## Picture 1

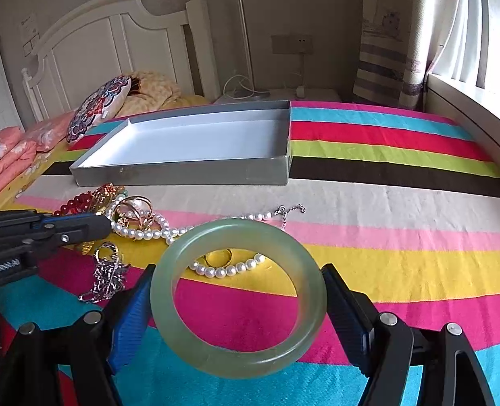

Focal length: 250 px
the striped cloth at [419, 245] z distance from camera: 16.7 centimeters
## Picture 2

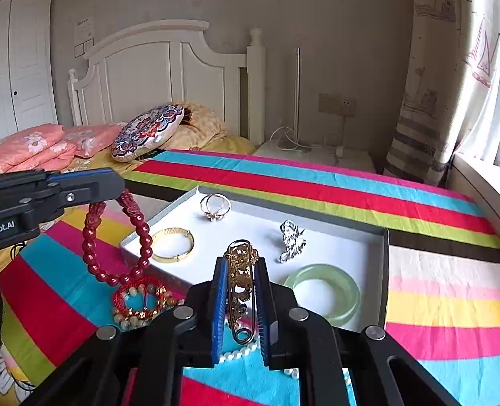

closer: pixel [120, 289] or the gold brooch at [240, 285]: The gold brooch at [240, 285]
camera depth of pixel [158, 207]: 39.6 centimeters
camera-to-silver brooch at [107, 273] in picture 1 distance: 17.6 centimeters
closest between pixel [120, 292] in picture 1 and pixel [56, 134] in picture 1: Pixel [120, 292] in picture 1
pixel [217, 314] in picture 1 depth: 14.9 centimeters
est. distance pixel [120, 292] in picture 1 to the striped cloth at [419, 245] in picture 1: 20.8 centimeters
